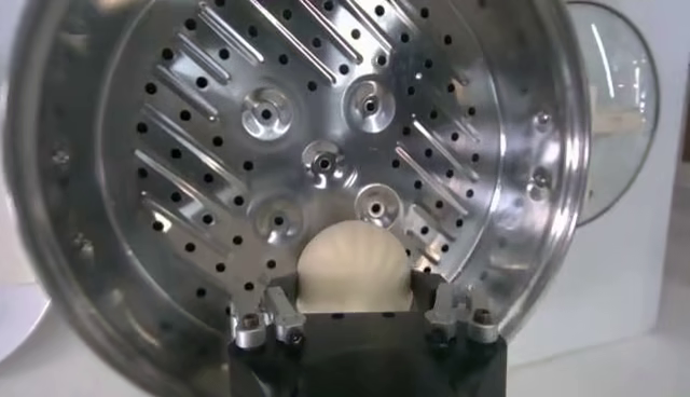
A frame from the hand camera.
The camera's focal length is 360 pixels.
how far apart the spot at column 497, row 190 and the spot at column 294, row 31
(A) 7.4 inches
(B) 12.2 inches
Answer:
A
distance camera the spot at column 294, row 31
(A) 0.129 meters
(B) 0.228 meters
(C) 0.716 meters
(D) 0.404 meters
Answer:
B
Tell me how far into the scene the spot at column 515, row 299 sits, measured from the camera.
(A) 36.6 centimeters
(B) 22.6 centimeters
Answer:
B
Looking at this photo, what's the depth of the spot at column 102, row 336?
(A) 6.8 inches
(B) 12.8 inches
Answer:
A
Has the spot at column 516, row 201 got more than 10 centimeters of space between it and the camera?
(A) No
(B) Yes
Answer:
B
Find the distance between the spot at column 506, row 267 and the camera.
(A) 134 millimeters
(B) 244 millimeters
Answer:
B
